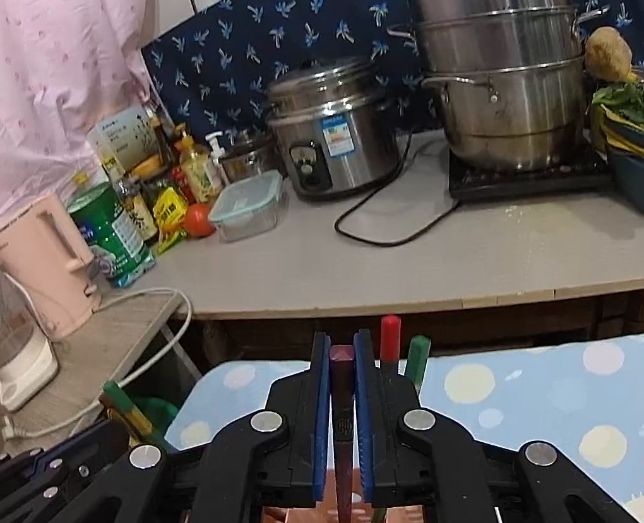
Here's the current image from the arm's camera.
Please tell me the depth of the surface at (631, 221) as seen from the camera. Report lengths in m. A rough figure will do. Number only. 0.44
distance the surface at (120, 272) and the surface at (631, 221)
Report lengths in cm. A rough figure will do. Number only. 95
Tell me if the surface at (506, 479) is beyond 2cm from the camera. Yes
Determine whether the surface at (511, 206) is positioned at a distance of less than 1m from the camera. Yes
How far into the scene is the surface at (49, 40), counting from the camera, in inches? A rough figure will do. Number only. 28
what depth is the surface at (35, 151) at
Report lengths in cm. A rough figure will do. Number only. 71
